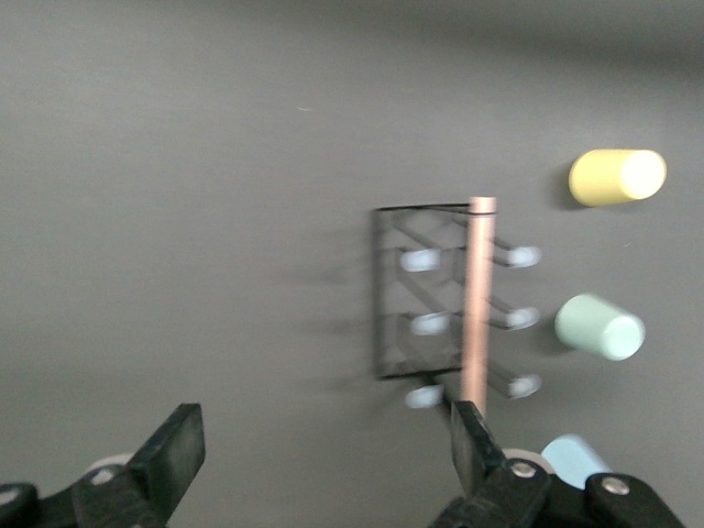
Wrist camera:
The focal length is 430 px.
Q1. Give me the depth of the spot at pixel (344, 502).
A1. 0.597 m.

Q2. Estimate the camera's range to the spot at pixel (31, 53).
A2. 0.465 m.

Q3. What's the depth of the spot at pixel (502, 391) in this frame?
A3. 0.607 m.

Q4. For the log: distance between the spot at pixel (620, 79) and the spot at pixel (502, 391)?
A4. 0.454 m.

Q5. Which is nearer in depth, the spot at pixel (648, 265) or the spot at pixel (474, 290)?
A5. The spot at pixel (474, 290).

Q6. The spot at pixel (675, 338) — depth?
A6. 0.637 m.

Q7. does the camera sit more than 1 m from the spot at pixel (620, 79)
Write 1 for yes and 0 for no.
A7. 0

